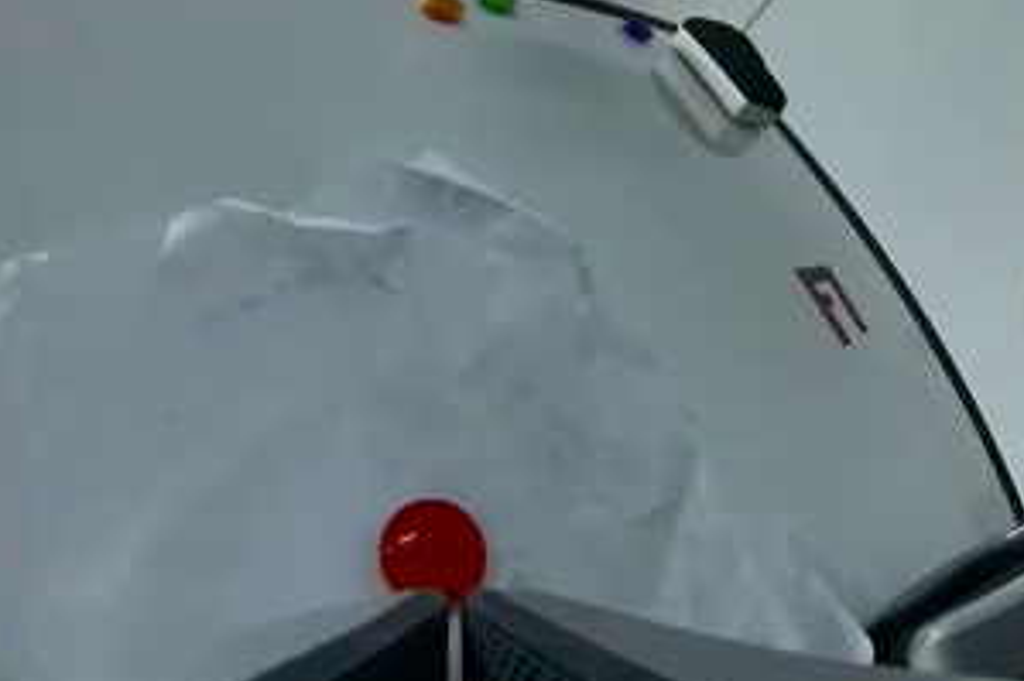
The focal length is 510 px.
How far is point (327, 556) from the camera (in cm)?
13.1
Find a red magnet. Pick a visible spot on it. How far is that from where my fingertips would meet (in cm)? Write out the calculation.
Where the fingertips would meet: at (494, 577), depth ~ 11.0 cm
Red magnet: at (436, 552), depth ~ 13.7 cm
Ahead = object depth - fingertip depth = 13.7 - 11.0 = 2.7 cm
Right of the fingertips ~ -1.4 cm
Down from the fingertips ~ 0.5 cm
Distance = sqrt(ahead**2 + right**2 + down**2) = sqrt(2.7**2 + (-1.4)**2 + 0.5**2) = 3.1 cm
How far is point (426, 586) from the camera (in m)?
0.131
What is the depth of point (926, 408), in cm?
28.3
